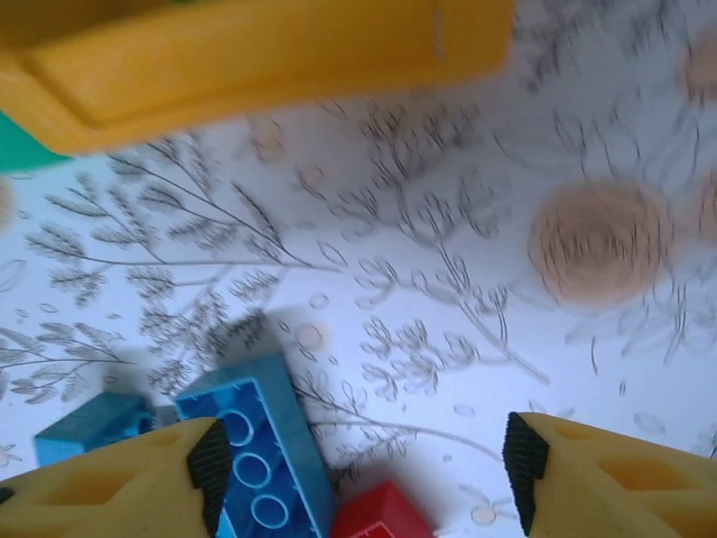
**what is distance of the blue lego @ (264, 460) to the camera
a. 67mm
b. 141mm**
b

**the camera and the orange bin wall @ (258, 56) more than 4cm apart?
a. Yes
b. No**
a

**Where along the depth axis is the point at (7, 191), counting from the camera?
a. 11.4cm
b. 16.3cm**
b

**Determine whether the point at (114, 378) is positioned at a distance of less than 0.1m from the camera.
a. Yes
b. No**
b

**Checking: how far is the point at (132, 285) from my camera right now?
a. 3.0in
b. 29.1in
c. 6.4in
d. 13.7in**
c

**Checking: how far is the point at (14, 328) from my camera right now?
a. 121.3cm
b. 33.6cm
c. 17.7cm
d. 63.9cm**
c

